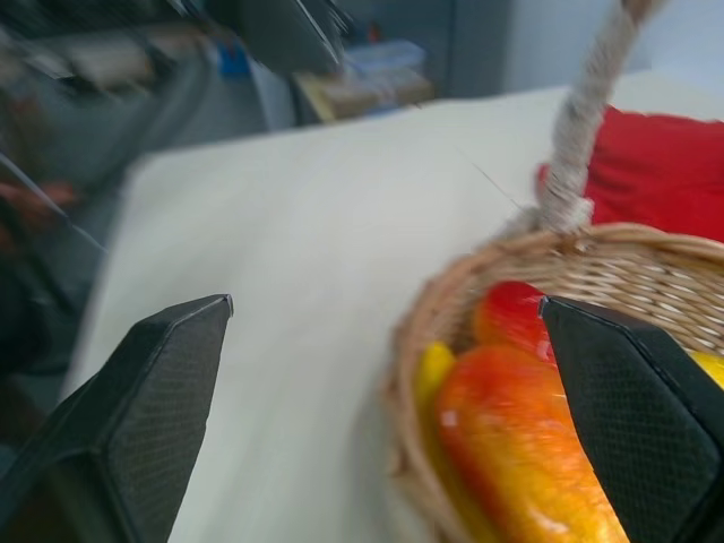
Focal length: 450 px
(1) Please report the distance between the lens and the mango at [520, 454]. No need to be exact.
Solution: About 6 inches
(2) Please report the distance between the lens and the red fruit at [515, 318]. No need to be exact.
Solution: About 8 inches
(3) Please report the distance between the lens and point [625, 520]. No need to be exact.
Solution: About 3 inches
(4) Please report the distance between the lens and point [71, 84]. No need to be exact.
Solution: About 6 inches
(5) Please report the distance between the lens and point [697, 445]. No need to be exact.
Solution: About 2 inches
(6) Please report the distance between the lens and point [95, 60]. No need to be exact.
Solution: About 6 inches
